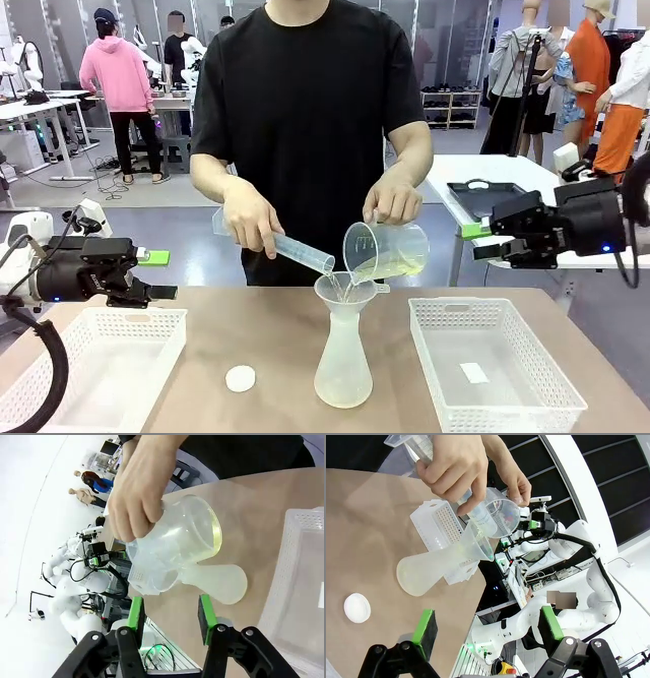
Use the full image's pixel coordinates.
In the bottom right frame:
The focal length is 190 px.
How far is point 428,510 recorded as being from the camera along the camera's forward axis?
54.3cm

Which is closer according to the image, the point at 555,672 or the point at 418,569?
the point at 555,672

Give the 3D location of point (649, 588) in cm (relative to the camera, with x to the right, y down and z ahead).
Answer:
(314.4, 58.6, 264.2)

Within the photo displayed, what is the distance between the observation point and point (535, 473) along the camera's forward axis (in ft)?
13.295

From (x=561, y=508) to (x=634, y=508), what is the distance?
2.116 m

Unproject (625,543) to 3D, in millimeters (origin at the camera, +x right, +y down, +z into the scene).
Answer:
(3749, -384, 4152)

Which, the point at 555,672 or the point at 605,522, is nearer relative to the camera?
the point at 555,672

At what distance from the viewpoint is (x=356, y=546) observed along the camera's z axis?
0.324 meters

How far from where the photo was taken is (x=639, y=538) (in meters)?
3.955

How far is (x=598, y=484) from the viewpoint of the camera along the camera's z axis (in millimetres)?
3744

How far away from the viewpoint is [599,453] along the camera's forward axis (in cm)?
344.0

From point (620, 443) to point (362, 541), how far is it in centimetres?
531.3

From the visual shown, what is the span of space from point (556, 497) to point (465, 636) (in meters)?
4.338

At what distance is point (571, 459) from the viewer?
3.617 metres

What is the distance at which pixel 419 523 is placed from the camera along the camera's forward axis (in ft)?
1.860

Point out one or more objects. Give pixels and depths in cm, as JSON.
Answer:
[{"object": "flask", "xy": [424, 575], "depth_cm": 40.3}]

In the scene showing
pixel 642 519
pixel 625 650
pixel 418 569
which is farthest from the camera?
pixel 642 519

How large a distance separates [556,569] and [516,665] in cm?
411.4
